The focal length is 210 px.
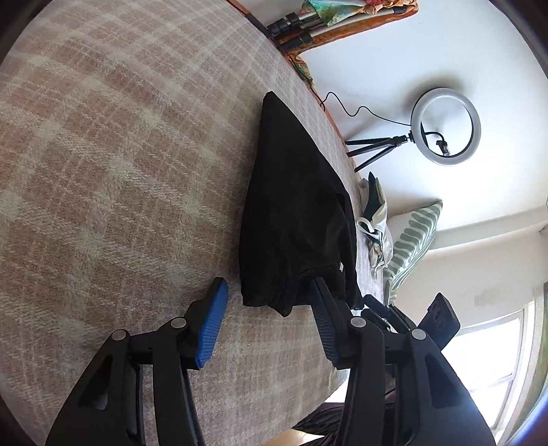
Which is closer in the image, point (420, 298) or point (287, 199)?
point (287, 199)

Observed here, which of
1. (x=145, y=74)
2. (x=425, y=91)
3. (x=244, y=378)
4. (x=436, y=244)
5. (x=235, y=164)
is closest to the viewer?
(x=145, y=74)

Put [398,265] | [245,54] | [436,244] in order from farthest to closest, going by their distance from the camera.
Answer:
[436,244]
[398,265]
[245,54]

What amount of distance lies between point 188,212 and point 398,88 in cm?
59.8

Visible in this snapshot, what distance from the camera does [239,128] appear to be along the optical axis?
162mm

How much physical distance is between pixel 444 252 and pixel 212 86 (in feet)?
6.101

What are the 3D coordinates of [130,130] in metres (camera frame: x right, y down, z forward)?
(-0.074, -0.051, 0.085)

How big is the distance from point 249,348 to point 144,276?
8.8 cm

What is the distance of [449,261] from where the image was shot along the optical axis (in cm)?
127.9

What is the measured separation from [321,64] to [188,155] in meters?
0.468

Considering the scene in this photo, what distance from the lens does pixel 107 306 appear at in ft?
0.212

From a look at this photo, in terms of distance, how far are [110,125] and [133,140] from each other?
0.67 inches

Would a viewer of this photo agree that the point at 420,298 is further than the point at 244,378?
Yes

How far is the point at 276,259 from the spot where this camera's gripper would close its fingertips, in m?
0.016

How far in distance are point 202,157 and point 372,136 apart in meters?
0.633

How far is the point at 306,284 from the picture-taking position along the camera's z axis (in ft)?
0.515

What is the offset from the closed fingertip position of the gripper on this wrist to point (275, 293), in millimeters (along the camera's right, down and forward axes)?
(4, 10, 10)

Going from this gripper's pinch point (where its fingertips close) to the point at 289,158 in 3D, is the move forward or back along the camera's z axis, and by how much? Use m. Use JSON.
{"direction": "forward", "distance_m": 0.047}

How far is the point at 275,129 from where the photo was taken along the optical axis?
0.584ft

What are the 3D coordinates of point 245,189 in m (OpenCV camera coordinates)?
(-0.018, -0.029, 0.155)

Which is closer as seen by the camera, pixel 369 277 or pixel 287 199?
pixel 287 199

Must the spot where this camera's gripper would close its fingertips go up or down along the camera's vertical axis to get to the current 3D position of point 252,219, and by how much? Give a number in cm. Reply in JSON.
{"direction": "up", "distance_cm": 4.0}

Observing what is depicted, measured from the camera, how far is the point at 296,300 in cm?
15.1

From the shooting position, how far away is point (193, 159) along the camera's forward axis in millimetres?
118

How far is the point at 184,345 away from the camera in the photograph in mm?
66

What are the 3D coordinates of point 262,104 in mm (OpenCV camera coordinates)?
(-8, -128, 192)

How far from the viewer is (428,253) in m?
1.318
